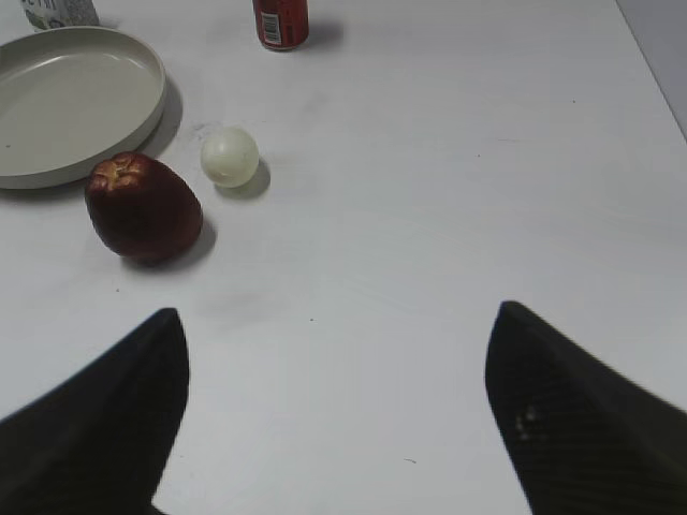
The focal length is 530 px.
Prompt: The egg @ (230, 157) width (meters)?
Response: approx. 0.05 meters

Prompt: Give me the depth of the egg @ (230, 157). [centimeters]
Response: approx. 40 centimeters

